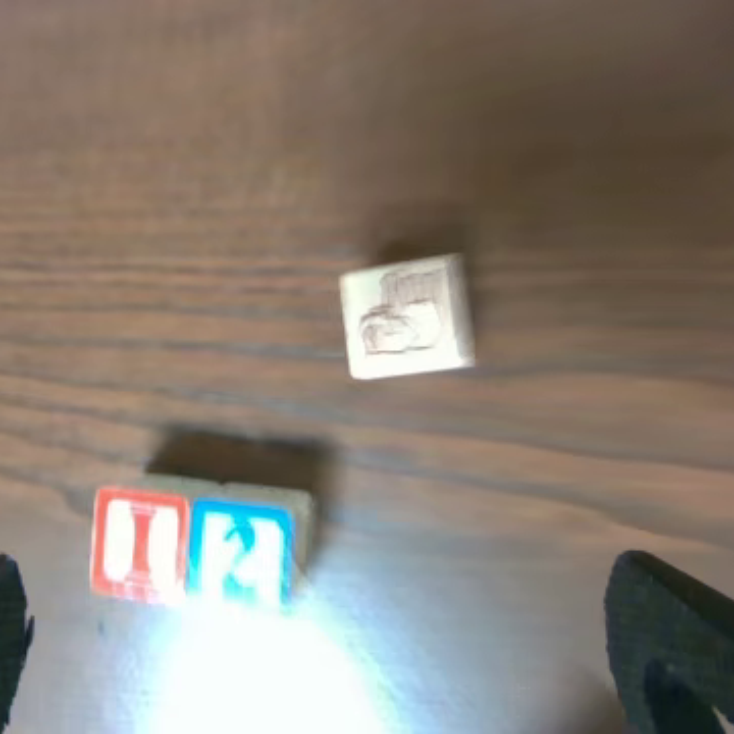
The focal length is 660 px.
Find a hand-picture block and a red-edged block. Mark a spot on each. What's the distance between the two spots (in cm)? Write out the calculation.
Hand-picture block: at (227, 557), depth ≈ 18.7 cm
Red-edged block: at (141, 518), depth ≈ 19.3 cm
Difference across the image ≈ 2.7 cm
Depth difference = 19.3 - 18.7 = 0.6 cm
Straight-line distance = √(difference across the image² + depth difference²) = √(2.7² + 0.6²) = 2.8 cm
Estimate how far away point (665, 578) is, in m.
0.081
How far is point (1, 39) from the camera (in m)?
0.244
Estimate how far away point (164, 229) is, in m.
0.227
